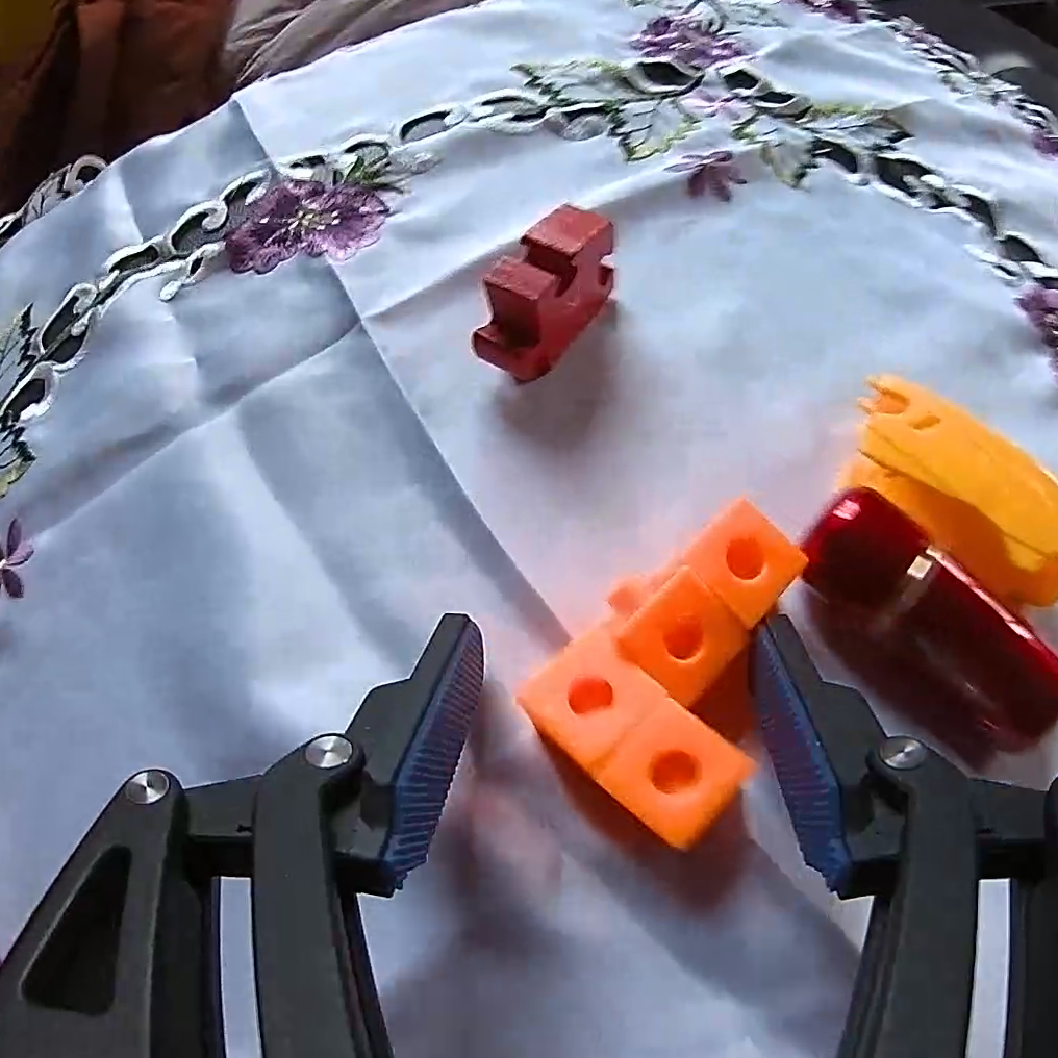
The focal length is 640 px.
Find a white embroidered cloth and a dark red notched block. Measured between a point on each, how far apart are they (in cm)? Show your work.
White embroidered cloth: at (233, 523), depth ~ 13.5 cm
Dark red notched block: at (546, 299), depth ~ 14.4 cm
Offset across the image ~ 9.2 cm
Depth offset = 14.4 - 13.5 = 0.9 cm
Straight-line distance = sqrt(offset across the image**2 + depth offset**2) = sqrt(9.2**2 + 0.9**2) = 9.2 cm
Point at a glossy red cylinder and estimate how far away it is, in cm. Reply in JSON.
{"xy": [931, 627], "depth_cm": 11.3}
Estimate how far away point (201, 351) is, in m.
0.161
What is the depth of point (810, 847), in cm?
7.4
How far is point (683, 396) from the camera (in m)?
0.164
